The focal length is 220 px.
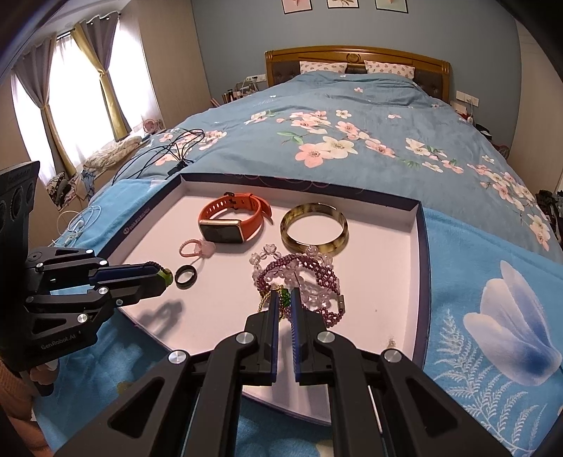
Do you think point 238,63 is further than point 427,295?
Yes

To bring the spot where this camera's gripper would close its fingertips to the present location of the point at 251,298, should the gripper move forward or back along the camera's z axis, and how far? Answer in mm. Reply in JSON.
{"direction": "forward", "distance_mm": 31}

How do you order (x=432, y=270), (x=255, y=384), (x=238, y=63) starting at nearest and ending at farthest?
(x=255, y=384) → (x=432, y=270) → (x=238, y=63)

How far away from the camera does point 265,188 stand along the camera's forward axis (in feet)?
0.752

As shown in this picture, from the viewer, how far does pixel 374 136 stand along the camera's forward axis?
1.874ft

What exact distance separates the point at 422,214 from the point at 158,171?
2.477 ft

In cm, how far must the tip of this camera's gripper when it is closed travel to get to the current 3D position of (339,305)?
4.1

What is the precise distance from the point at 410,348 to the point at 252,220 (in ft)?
0.536

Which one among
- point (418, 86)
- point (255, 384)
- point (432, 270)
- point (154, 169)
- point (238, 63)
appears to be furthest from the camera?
point (238, 63)

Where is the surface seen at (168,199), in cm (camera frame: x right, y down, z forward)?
(-15.4, -6.0, 25.9)

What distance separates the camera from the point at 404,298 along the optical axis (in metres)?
0.141

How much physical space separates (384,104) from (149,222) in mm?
1269

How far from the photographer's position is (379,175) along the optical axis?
1.218 ft

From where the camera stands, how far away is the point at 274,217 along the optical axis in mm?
219

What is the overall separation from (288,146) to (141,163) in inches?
25.38

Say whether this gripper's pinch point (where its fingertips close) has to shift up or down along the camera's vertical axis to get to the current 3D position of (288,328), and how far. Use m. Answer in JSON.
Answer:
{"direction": "down", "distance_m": 0.023}

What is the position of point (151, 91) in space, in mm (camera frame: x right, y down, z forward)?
(-1406, -1635, 1567)

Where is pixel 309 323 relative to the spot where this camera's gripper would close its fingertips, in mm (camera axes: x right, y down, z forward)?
(11, -1, -38)

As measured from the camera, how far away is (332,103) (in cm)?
74.7

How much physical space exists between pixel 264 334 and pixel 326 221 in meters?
0.144

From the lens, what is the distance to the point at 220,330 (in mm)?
144

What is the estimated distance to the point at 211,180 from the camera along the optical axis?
0.256 m

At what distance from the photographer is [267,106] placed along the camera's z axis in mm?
800

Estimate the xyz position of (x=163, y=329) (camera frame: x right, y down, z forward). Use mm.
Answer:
(-97, 70, 147)

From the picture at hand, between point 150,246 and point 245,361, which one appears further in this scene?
point 150,246

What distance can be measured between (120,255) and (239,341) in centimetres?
21.6

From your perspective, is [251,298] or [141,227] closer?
[251,298]
